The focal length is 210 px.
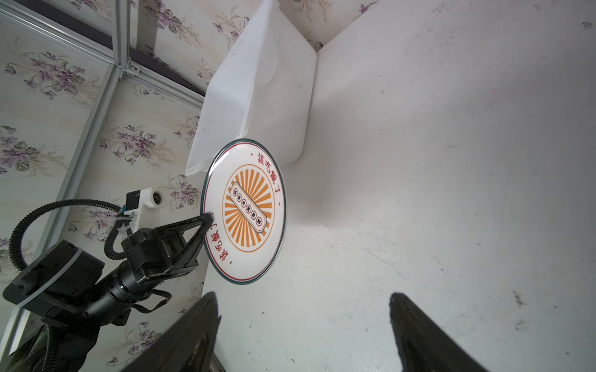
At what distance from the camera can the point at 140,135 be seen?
681 mm

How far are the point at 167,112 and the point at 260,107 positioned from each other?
1.868 feet

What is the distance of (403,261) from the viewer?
24.0 centimetres

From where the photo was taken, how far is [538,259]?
6.45 inches

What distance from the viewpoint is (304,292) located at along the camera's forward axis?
1.118 feet

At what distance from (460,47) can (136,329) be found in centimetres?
96.2

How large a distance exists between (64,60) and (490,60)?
0.955m

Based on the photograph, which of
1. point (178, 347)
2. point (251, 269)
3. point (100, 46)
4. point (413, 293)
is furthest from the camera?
point (100, 46)

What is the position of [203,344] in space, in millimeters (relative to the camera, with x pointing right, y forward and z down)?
(-39, 82, 59)

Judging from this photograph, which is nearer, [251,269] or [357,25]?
[251,269]

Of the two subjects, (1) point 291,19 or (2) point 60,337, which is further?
(1) point 291,19

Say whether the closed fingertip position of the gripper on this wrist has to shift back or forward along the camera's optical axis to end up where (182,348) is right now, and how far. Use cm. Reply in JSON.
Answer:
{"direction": "back", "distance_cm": 2.8}

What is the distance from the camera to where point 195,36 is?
1.948 ft

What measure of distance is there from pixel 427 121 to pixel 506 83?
0.240 feet

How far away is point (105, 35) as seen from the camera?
62.2 centimetres

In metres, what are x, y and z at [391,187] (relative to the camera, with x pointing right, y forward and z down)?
(0.116, 0.273, 0.004)

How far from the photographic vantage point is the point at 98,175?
0.608 m

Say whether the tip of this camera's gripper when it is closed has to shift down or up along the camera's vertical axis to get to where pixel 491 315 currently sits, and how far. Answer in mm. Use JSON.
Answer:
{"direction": "down", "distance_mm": 54}

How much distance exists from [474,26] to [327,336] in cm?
41.0

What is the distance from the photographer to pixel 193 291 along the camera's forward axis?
72.7cm

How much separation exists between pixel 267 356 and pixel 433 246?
0.339 meters

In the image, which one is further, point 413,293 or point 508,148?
point 413,293

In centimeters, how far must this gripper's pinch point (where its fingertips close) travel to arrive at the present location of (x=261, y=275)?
16.3

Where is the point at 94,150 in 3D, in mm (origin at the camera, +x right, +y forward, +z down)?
(-604, 607, -94)

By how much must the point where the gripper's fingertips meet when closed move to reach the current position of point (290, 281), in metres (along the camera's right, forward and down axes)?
(-0.020, 0.280, 0.113)

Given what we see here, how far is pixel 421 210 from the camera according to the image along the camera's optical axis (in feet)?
0.782

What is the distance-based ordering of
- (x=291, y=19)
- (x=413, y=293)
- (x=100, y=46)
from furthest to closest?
(x=100, y=46), (x=291, y=19), (x=413, y=293)
